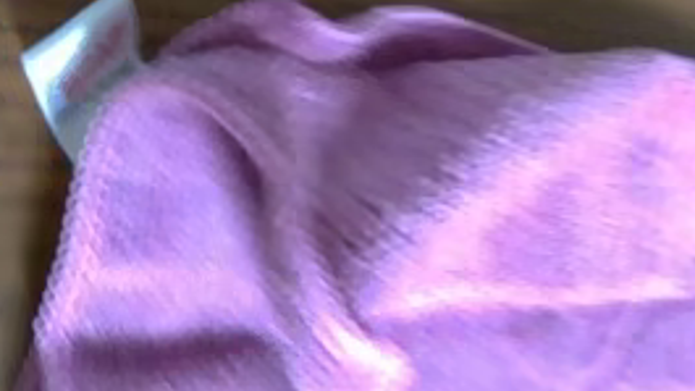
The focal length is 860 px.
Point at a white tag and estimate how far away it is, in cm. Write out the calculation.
Position in the image: (82, 61)
Opposite edges: (42, 110), (138, 41)
Size in pixels = √((138 − 42)² + (110 − 41)²) = 118 px
Physical size ≈ 2.0 cm
Depth = focal length × physical size / size in pixels = 860 × 2.0 / 118 = 14.6 cm
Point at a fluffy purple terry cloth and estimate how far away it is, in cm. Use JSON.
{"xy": [420, 219], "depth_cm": 15.0}
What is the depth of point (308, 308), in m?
0.143
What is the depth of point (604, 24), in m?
0.249
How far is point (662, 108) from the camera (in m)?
0.232
